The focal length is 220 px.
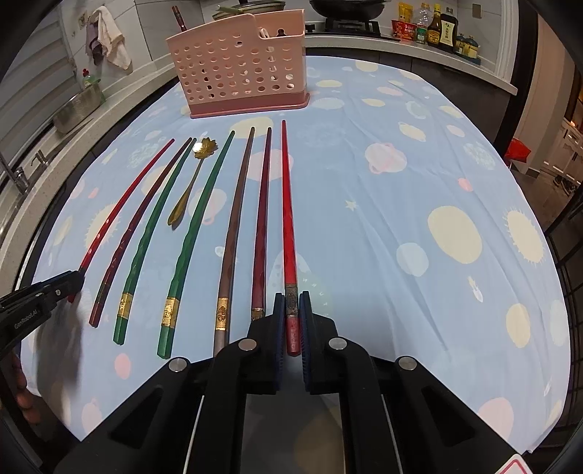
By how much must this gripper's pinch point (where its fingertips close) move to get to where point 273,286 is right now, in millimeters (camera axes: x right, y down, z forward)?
(-13, -12, 5)

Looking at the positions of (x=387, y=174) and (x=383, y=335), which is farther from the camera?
(x=387, y=174)

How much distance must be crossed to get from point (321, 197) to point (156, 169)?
195 millimetres

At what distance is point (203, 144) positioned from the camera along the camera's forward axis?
0.214 m

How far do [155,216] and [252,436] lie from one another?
0.187 meters

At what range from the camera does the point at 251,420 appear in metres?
0.091

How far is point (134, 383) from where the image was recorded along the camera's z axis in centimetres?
10.0

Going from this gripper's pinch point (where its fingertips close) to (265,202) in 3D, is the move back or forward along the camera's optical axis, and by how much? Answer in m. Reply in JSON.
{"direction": "forward", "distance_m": 0.042}

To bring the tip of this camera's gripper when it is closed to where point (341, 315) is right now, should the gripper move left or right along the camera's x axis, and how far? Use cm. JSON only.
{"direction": "right", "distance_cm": 2.6}

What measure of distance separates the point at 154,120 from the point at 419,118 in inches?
17.24

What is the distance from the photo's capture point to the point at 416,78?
1.156ft

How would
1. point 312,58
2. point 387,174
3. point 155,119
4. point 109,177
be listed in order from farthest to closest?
point 312,58, point 155,119, point 109,177, point 387,174

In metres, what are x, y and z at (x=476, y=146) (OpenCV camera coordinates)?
(0.247, -0.133, 0.207)

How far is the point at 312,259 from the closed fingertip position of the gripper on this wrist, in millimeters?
32

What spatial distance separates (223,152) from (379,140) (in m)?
0.164

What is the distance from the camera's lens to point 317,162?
191 millimetres

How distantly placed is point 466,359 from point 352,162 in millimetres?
179

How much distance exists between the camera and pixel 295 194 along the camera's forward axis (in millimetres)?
172

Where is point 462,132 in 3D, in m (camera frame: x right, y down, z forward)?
(0.242, -0.161, 0.224)

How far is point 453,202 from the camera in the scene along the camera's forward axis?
15.7 centimetres

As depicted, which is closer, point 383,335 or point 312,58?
point 383,335

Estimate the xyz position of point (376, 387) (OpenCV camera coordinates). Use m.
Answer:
(0.024, 0.041, 0.052)

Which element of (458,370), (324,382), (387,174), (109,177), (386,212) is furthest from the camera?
(109,177)

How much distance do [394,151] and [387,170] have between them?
0.121ft

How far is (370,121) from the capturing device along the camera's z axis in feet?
0.758

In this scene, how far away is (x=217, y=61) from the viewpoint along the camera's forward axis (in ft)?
0.676

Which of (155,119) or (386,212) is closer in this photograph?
(386,212)
